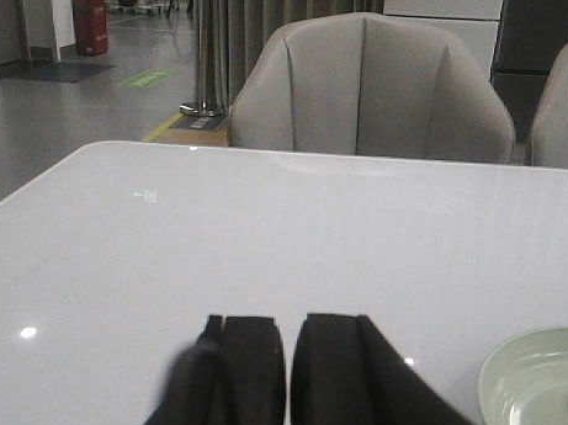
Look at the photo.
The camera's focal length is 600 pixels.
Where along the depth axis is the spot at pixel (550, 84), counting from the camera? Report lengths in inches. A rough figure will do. 39 in
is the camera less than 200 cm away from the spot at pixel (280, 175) yes
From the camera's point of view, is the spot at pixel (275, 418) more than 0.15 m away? no
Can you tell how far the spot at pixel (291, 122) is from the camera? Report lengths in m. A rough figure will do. 0.95 m
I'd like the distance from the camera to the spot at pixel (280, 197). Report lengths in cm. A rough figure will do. 71 cm
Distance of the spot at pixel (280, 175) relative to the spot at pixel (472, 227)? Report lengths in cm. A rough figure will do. 26 cm
